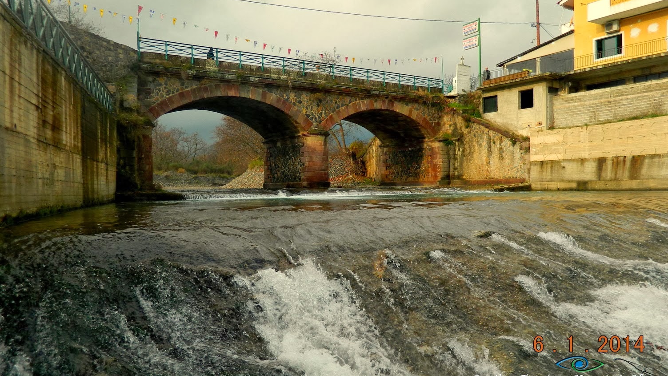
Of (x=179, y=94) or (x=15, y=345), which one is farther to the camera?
(x=179, y=94)

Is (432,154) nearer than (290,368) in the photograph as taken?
No

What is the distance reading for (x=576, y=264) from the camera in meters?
6.00

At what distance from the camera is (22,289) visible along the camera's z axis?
4091 mm

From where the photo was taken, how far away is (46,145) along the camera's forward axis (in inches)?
293

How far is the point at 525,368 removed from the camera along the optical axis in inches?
146

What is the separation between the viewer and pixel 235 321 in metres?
4.21

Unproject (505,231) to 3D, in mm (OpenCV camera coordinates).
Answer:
(2787, 701, 7305)

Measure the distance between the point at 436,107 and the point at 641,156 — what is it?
12.7 metres

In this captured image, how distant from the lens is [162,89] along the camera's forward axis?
62.0 ft

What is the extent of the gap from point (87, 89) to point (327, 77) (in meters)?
14.1

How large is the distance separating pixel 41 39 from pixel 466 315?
8.27 m

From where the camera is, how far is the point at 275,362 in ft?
12.3

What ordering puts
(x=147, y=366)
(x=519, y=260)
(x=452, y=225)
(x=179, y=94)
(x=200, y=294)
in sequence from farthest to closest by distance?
1. (x=179, y=94)
2. (x=452, y=225)
3. (x=519, y=260)
4. (x=200, y=294)
5. (x=147, y=366)

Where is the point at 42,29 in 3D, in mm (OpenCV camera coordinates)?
(-5263, -2856, 8072)

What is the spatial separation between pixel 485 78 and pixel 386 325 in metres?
29.2

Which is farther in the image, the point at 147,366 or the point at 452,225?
the point at 452,225

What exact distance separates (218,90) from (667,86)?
60.4ft

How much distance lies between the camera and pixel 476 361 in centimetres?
385

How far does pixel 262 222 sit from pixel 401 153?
2333 centimetres

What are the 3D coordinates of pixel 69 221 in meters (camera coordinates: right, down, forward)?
(-4.30, 0.54, 7.28)

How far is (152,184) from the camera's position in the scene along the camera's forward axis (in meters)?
17.4

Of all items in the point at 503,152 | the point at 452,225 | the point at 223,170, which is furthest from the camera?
the point at 223,170
